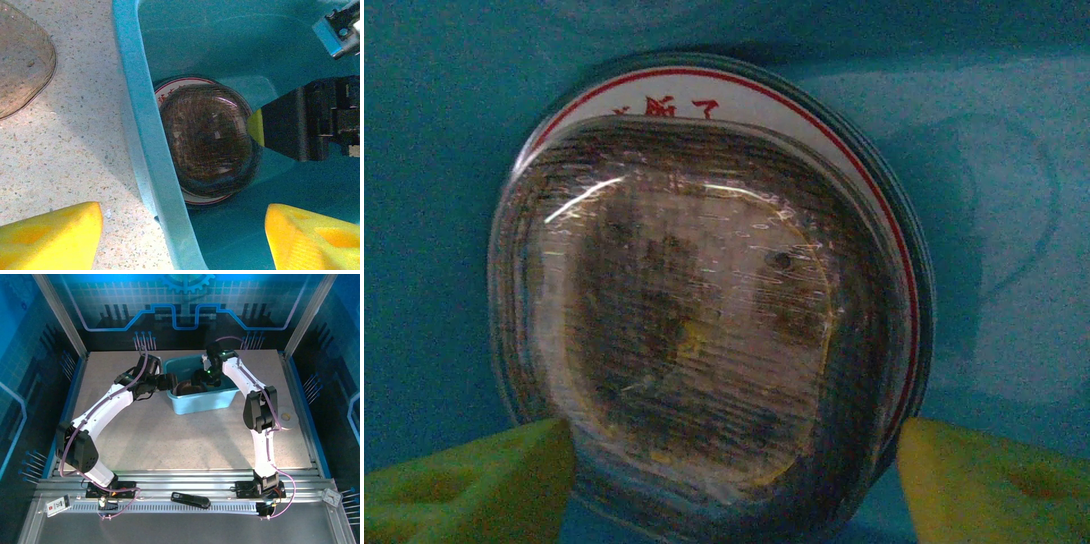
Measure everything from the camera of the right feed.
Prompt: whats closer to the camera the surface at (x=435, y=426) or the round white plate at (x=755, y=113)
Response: The round white plate at (x=755, y=113).

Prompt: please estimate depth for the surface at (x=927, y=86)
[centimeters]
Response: 14.6 centimeters.

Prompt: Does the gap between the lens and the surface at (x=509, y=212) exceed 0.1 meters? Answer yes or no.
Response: Yes.

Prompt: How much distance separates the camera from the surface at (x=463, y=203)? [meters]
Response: 0.179 meters.

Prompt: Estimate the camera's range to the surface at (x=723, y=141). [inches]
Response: 5.0 inches.

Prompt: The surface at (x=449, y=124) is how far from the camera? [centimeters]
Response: 16.2 centimeters.

